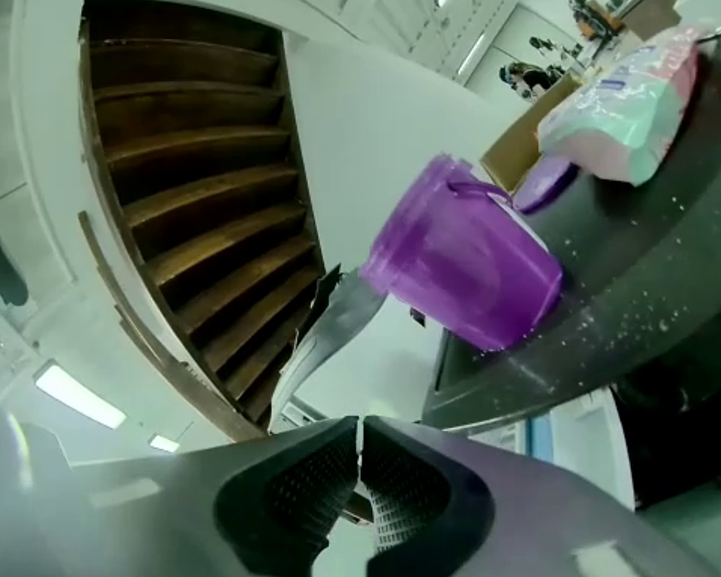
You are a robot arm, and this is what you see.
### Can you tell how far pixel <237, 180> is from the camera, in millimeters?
It's about 1150 millimeters away.

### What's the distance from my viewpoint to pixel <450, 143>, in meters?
Roughly 1.232 meters.

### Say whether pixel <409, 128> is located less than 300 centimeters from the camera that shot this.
Yes

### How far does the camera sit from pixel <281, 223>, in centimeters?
I'd estimate 149.2 centimeters.

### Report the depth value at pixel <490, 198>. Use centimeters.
Close to 17.1 centimeters.

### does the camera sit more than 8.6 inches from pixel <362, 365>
Yes

